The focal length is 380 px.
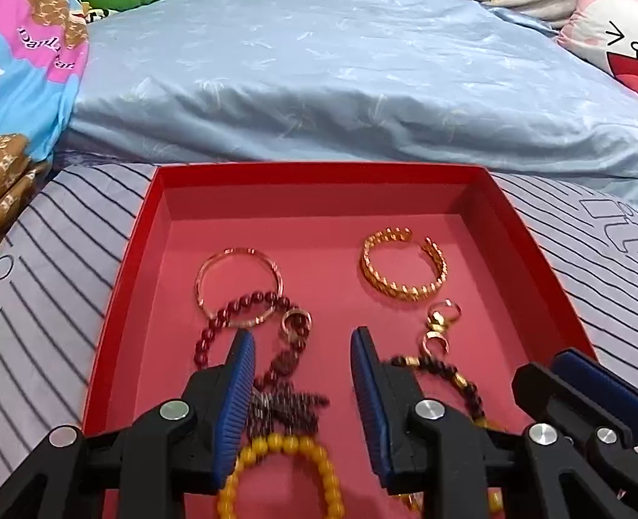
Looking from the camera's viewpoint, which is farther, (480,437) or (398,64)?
(398,64)

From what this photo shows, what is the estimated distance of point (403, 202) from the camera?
27.9cm

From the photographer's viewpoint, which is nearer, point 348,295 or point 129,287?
point 129,287

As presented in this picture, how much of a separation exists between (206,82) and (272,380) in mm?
317

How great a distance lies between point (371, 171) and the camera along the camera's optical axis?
10.07 inches

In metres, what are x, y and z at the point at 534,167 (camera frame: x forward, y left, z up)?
(0.425, -0.279, 0.113)

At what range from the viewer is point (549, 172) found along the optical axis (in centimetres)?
42.9

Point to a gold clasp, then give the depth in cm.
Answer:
(441,326), 22.1 cm

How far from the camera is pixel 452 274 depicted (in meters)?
0.252

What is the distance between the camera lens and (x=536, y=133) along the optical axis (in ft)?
1.318

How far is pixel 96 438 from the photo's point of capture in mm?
70

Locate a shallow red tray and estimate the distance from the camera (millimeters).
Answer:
(128, 282), 181 millimeters

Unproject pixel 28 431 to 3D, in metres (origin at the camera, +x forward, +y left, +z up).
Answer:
(0.150, 0.159, -0.099)

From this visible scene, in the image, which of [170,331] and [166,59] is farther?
[166,59]

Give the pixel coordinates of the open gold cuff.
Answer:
(403, 270)

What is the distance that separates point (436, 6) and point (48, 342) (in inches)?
40.29

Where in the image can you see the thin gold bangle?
(239, 285)

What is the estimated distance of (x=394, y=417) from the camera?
0.080 metres

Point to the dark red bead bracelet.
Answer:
(233, 326)

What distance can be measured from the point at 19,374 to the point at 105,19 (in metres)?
0.790

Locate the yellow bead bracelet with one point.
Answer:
(279, 503)

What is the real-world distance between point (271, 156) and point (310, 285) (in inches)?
8.42

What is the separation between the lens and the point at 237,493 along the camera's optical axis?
5.92 inches
